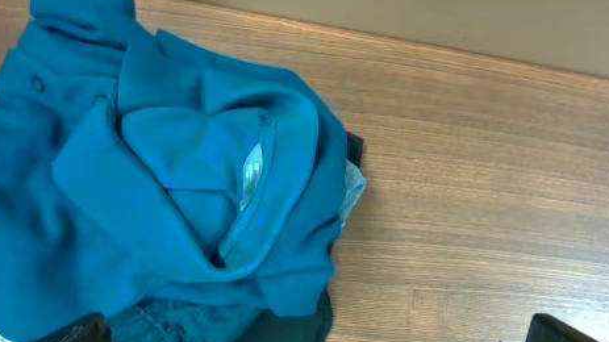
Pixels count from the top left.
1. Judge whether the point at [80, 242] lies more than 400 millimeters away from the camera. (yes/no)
no
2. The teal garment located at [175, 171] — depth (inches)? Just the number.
11.4
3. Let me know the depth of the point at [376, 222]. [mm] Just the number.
440
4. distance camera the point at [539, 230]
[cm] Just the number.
45.3
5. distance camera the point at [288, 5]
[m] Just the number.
0.479
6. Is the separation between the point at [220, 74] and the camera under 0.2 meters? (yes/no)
no
